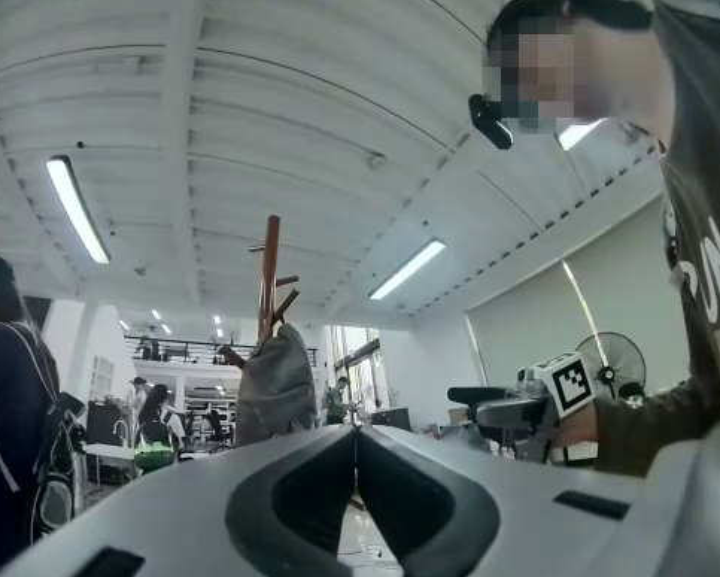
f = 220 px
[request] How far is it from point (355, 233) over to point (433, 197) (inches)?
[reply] My estimate is 32.7 in.
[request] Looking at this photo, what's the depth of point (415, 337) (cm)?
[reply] The camera is 438.7 cm from point (415, 337).
